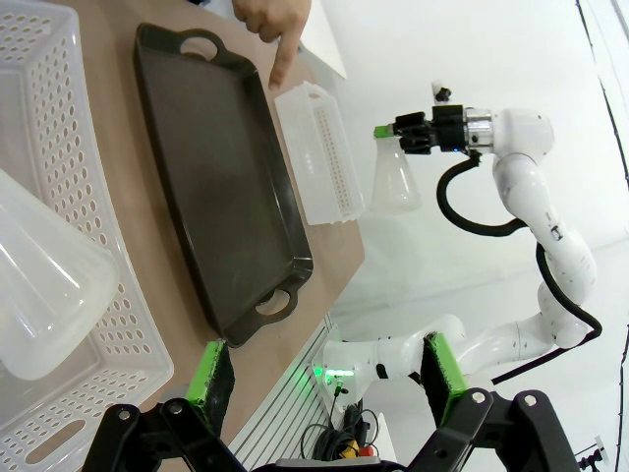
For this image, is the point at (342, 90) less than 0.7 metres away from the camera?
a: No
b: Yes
a
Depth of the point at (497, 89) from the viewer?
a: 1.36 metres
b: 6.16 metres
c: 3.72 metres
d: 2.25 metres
a
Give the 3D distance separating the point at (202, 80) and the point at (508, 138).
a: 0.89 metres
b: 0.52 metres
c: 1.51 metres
b
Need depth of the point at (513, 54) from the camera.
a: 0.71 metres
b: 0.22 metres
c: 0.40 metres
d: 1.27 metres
d
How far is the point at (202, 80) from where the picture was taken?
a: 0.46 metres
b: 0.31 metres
a
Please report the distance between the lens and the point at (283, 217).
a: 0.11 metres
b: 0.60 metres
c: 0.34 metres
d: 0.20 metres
b
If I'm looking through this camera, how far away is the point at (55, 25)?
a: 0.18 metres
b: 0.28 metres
a
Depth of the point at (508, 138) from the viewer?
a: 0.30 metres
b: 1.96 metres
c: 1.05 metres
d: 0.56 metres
d
